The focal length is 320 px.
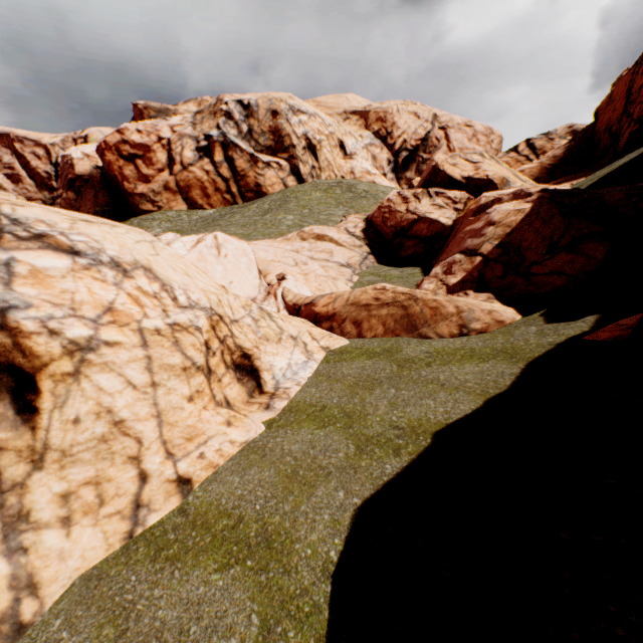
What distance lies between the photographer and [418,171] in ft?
202

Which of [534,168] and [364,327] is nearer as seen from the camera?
[364,327]

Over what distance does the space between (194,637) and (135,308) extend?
523 centimetres

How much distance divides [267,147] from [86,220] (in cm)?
4239

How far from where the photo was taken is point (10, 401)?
489 centimetres

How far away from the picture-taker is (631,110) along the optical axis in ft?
94.2

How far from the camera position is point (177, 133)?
41.2m

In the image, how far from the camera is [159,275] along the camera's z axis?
712cm

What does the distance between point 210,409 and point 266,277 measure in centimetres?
878

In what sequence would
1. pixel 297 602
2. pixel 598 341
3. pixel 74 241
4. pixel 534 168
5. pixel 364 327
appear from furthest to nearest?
1. pixel 534 168
2. pixel 364 327
3. pixel 598 341
4. pixel 74 241
5. pixel 297 602

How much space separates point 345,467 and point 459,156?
24.5m

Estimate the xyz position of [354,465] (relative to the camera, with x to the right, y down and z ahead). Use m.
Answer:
(0.60, 2.64, 5.88)

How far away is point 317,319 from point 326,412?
5062mm

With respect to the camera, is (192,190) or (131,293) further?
(192,190)

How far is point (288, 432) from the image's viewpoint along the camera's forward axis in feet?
23.2

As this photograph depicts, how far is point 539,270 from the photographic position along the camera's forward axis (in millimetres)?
11305

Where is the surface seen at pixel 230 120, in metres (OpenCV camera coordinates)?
(-11.99, -26.57, 42.41)

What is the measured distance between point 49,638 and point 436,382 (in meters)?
7.68

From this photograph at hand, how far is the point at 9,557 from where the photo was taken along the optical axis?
180 inches

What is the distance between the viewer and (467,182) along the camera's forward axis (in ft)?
68.8

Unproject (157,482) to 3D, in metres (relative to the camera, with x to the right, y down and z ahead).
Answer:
(-2.98, 2.93, 5.84)

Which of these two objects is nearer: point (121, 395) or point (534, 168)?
point (121, 395)

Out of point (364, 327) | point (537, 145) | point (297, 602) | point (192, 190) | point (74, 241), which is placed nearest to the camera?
point (297, 602)
